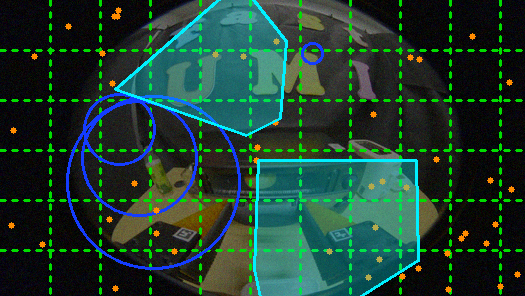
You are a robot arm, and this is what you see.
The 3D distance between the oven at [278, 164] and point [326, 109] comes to 48.2 centimeters.
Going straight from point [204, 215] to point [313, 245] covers 10.0 centimeters.
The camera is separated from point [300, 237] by 22.2 centimeters.
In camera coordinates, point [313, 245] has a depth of 7.2 centimeters.
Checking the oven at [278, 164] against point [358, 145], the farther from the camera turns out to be point [358, 145].
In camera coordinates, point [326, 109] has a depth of 53.3 centimeters.
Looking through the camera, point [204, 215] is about 9.9 centimeters away.
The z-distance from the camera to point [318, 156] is 22.2 centimeters.
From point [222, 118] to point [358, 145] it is 52.6 centimeters.
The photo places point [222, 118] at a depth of 51.8 centimeters.
